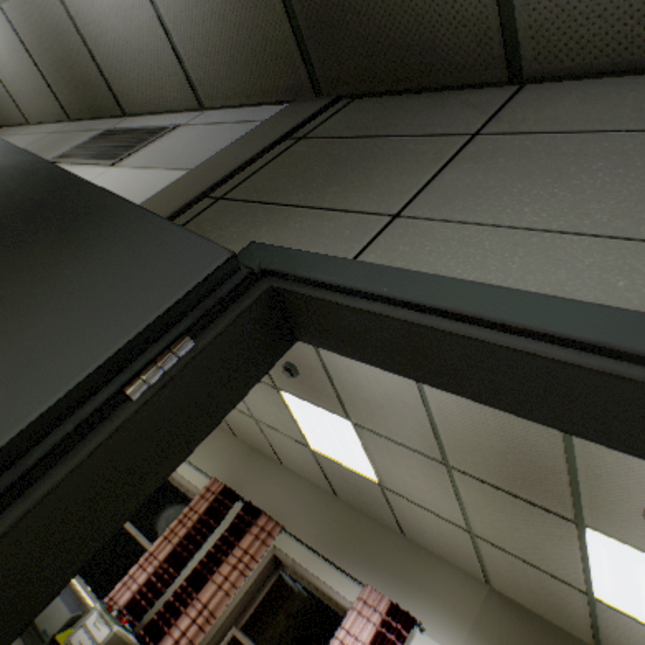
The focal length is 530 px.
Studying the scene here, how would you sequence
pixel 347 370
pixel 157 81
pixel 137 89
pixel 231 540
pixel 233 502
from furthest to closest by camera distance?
pixel 233 502
pixel 231 540
pixel 347 370
pixel 137 89
pixel 157 81

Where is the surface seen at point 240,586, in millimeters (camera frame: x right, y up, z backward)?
(-895, -2863, -6290)

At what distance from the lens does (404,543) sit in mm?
6111

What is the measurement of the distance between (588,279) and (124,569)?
7700 millimetres

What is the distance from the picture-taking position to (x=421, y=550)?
6.00 meters

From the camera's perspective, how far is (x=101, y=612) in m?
6.00

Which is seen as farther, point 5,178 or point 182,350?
point 5,178

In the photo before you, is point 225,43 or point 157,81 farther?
point 157,81

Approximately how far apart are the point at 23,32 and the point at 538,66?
401 cm

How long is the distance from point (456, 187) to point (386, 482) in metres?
4.42

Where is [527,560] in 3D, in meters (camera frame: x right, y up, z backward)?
(1.68, -1.90, -4.54)

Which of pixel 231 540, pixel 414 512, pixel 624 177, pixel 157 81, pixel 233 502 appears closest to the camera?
pixel 624 177

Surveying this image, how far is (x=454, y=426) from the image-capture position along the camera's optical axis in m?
3.82

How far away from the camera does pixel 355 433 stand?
509 cm

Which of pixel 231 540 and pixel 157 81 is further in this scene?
pixel 231 540

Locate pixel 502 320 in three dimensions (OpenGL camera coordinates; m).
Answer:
(0.33, 0.01, -0.97)

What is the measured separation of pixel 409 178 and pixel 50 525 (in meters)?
1.24

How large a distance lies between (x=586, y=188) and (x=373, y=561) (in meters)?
5.65

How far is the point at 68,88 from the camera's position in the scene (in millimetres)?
4074

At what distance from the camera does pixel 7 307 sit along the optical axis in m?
1.31

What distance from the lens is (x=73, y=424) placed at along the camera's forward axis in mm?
1146

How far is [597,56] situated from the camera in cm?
160

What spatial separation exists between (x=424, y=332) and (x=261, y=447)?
6814 millimetres
